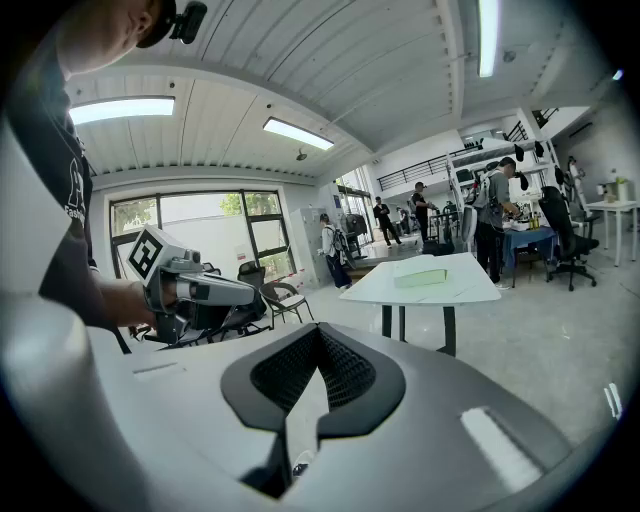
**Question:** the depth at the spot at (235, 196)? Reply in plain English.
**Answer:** The spot at (235, 196) has a depth from the camera of 3.01 m.

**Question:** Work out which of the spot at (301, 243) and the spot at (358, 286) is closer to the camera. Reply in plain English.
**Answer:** Of the spot at (301, 243) and the spot at (358, 286), the camera is closer to the spot at (358, 286).

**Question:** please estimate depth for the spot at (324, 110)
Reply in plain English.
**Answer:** From the lens, the spot at (324, 110) is about 1.74 m away.

